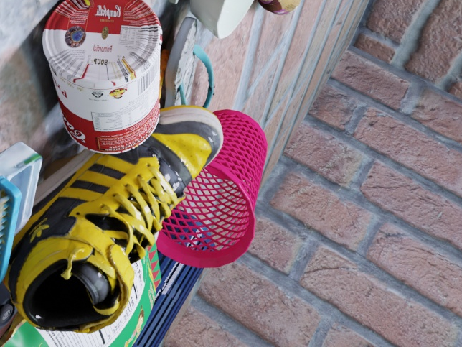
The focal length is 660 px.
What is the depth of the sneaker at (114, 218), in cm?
56.1
